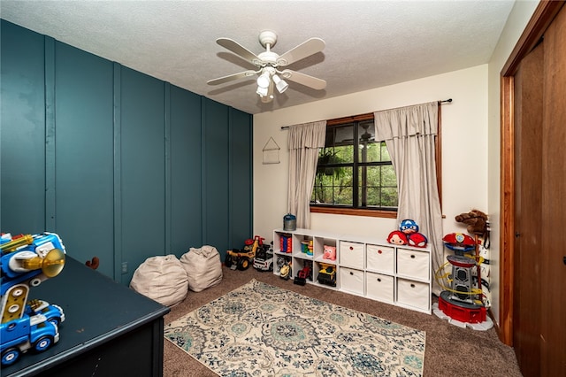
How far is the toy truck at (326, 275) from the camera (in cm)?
311.5
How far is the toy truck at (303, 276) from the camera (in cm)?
323.6
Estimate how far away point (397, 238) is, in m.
2.783
